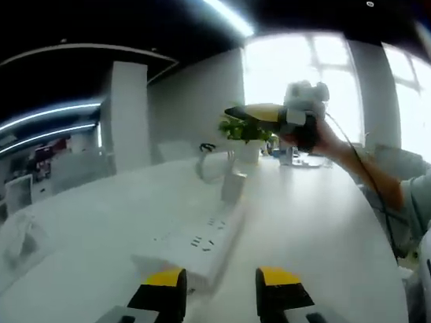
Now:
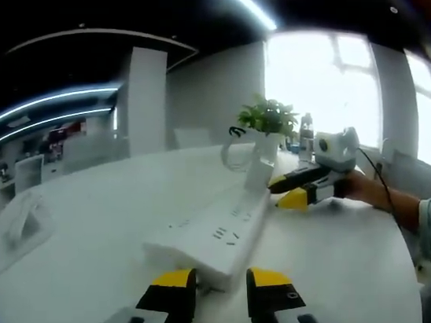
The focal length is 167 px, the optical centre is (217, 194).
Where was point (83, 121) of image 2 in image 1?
[68, 138]
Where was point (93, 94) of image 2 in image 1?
[77, 110]
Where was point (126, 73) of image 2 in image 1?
[107, 88]
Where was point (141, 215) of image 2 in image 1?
[127, 230]
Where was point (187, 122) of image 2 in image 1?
[170, 134]
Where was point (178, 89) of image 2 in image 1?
[159, 102]
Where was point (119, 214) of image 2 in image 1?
[107, 230]
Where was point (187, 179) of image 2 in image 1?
[170, 192]
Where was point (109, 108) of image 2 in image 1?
[93, 123]
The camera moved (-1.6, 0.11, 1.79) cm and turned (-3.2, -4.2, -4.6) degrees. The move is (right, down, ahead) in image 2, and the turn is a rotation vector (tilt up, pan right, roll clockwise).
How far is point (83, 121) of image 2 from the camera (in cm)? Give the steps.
Match in image 1: (68, 138)
Lens distortion: too large to triangulate
Estimated depth ~ 324.5 cm
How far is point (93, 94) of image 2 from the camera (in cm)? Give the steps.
Match in image 1: (77, 110)
Lens distortion: too large to triangulate
Estimated depth ~ 278.8 cm
